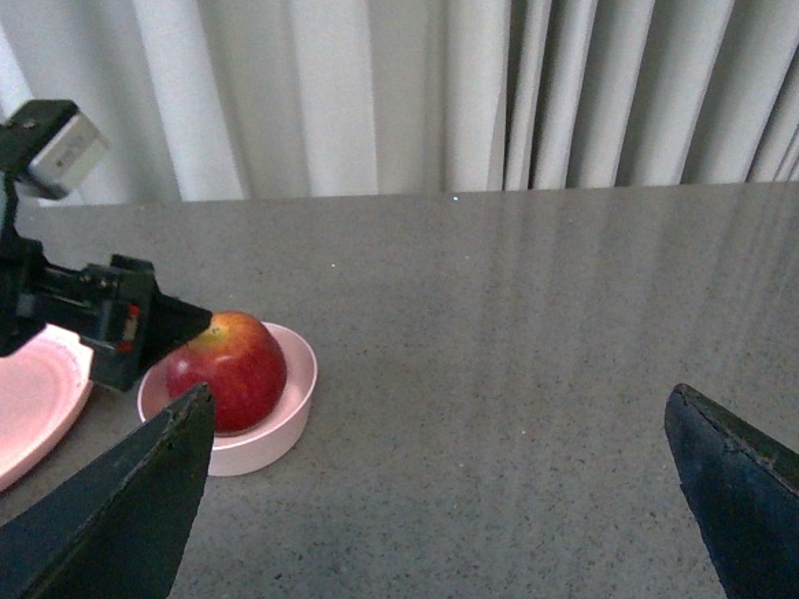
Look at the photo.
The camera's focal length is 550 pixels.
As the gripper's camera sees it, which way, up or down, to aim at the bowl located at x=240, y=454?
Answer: down
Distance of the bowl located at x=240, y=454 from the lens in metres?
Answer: 0.354m
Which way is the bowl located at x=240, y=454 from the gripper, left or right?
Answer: left
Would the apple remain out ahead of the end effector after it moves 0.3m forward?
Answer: no
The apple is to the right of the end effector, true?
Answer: no
